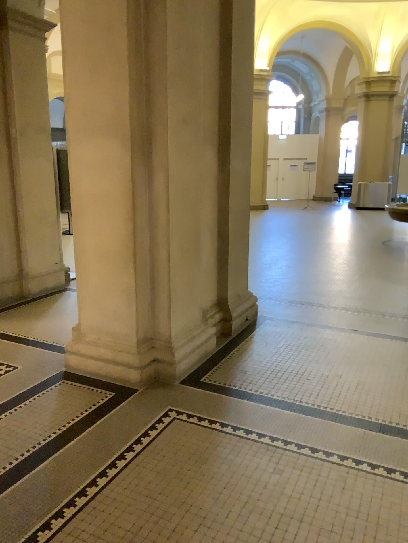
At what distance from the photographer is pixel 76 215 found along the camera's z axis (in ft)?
11.3

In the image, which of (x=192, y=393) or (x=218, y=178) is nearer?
(x=192, y=393)

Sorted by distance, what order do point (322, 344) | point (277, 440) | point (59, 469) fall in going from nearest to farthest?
point (59, 469) → point (277, 440) → point (322, 344)

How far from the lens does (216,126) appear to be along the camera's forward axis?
158 inches

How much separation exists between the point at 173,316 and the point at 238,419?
0.96 metres

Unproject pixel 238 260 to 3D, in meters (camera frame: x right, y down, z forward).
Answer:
(0.34, -0.11, 4.55)

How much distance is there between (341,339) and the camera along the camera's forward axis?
13.7 feet

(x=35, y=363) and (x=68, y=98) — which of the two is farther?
(x=35, y=363)

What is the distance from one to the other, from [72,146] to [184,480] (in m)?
2.33

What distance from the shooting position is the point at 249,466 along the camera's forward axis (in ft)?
7.94

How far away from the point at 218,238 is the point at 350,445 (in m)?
2.26

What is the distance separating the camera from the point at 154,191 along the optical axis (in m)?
3.29

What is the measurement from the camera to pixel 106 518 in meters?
2.06

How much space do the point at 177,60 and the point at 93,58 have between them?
0.57m

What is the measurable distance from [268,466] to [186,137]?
2329mm

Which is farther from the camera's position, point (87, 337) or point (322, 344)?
point (322, 344)

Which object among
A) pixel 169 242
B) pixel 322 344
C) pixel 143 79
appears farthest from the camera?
pixel 322 344

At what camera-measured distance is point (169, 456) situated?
98.6 inches

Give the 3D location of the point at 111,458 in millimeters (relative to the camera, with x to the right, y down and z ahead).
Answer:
(-502, 1009, 2476)

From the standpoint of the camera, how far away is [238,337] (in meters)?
4.25

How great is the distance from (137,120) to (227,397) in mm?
2016

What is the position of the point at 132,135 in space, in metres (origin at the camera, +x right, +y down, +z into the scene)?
(-0.49, -0.94, 3.14)

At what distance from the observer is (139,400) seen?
10.2ft
